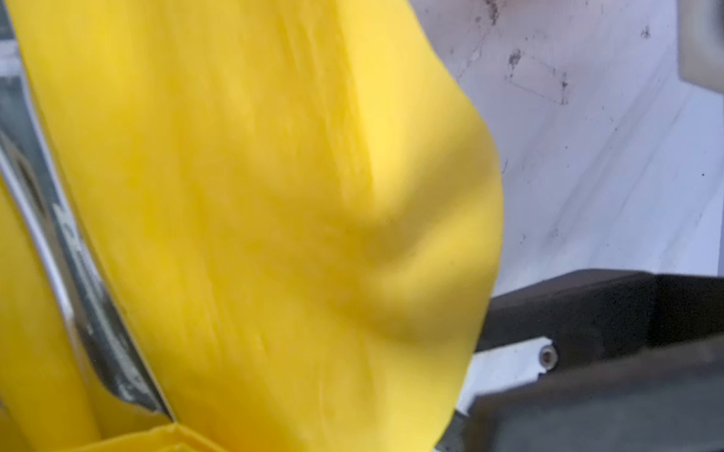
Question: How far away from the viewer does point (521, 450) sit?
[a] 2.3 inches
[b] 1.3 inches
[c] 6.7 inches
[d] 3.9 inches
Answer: [a] 2.3 inches

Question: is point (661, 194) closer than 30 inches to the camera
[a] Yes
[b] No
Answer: [a] Yes

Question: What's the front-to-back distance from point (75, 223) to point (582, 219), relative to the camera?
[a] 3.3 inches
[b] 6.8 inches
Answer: [b] 6.8 inches

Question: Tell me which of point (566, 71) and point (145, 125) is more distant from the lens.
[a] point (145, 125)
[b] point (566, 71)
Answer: [b] point (566, 71)

